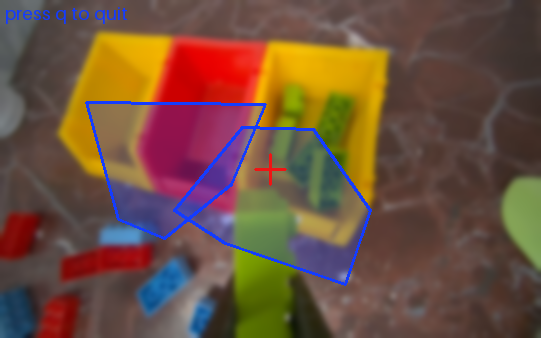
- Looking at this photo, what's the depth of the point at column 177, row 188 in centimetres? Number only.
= 23.7
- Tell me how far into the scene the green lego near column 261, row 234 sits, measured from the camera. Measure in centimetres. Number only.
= 6.7
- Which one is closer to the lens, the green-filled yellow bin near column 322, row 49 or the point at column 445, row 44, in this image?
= green-filled yellow bin near column 322, row 49
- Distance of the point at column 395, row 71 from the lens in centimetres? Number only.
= 25.3
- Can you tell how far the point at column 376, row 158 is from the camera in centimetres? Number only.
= 23.9
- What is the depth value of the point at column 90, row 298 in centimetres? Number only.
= 27.8
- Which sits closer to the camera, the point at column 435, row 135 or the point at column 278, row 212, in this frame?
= point at column 278, row 212
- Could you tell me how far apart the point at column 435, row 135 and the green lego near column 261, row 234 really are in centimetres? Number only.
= 27.3
